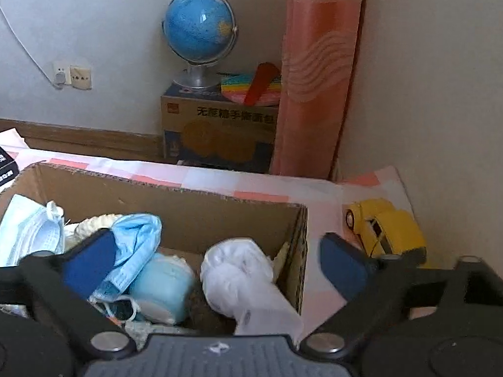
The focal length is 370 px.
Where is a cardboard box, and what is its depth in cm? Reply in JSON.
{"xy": [182, 202], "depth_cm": 27.1}
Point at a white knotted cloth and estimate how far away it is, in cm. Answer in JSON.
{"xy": [240, 270], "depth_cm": 20.8}
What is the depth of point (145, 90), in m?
1.272
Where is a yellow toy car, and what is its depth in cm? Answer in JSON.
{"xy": [388, 226], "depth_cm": 27.9}
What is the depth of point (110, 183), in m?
0.279
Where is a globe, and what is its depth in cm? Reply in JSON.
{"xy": [201, 30], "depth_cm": 92.5}
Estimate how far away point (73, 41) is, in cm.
121.3
